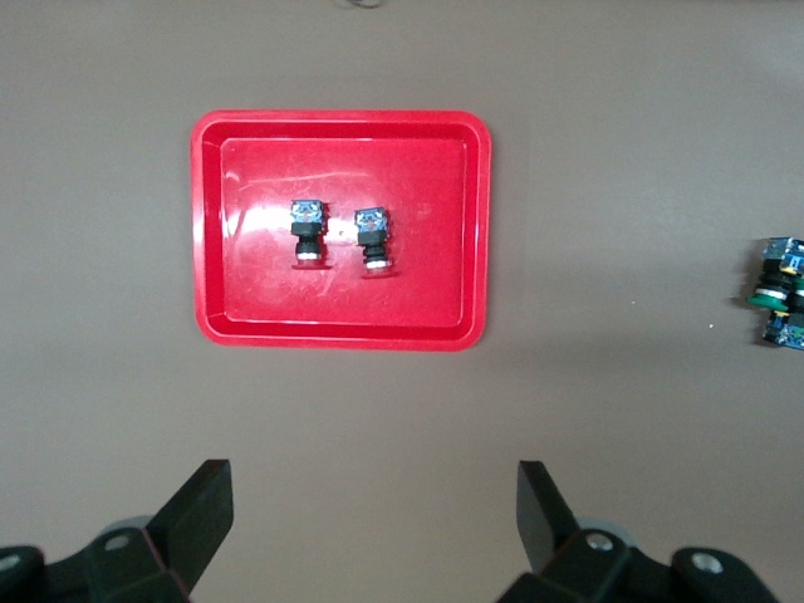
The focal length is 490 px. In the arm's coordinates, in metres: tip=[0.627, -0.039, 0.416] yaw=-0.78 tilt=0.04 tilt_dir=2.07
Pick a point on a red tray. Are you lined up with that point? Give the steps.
Red tray: at (427, 251)
Spot straight below the gripper: (412, 334)
Offset right in the picture ≈ 0.018 m
Offset up in the picture ≈ 0.095 m
Picture right, in the arm's axes = (cos(yaw), sin(yaw)) = (cos(-0.78), sin(-0.78)) = (0.711, -0.703)
Picture up, in the arm's axes = (-sin(yaw), cos(yaw)) = (0.703, 0.711)
Move = offset right × picture right + offset up × picture up = 0.018 × (0.711, -0.703) + 0.095 × (0.703, 0.711) = (0.080, 0.055) m
Goal = tip + move = (0.627, -0.039) + (0.080, 0.055) = (0.707, 0.016) m
Length of the move = √(0.080² + 0.055²) = 0.097 m
Lined up (within 0.02 m)? 0.097 ≥ 0.02, so no
